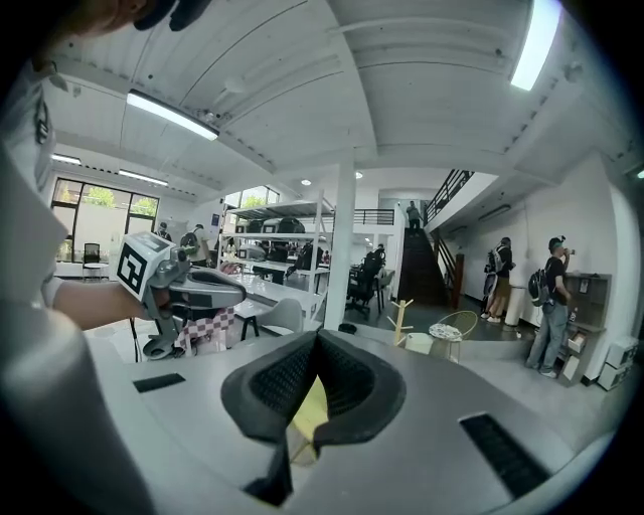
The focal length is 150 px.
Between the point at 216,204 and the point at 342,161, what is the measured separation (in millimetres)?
5124

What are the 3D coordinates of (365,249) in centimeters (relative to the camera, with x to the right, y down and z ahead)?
(227.3, -22.7, 742.5)

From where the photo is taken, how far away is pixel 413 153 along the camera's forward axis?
1655 mm

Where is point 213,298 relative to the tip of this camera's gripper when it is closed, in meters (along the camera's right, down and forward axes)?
(-0.157, 0.014, 0.094)

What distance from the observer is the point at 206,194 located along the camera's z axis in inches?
150.21

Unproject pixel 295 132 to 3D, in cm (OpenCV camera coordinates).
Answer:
(-34.5, -168.6, 174.6)

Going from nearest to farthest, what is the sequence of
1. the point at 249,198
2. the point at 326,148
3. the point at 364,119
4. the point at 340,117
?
the point at 364,119 < the point at 340,117 < the point at 326,148 < the point at 249,198

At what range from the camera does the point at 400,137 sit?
158.1 cm

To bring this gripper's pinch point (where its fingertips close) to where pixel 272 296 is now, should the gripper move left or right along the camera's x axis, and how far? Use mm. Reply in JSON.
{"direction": "left", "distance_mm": 636}

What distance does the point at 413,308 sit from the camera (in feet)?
9.176

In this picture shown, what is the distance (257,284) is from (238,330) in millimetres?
788

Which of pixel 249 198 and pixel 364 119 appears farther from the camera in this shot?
pixel 249 198

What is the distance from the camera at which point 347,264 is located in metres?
2.062

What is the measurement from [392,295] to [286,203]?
3.105 m

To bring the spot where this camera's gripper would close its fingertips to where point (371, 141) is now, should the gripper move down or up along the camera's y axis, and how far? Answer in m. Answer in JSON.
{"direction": "up", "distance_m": 1.489}

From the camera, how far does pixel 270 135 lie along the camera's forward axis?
1.791 m

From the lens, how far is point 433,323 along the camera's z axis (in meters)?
2.015

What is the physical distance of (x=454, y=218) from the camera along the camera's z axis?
11.071 feet

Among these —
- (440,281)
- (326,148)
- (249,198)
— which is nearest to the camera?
(326,148)

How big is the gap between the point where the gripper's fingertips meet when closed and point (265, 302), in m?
3.136

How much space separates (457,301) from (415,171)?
222.02 inches

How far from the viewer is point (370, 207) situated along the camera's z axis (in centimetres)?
710.3

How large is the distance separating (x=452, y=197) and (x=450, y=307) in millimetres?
3196

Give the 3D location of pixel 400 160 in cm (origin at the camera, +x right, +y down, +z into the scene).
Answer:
(110.9, -129.7, 175.1)

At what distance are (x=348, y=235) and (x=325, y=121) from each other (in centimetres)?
151.8

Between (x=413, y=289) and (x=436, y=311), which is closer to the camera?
(x=436, y=311)

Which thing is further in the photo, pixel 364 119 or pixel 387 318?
pixel 387 318
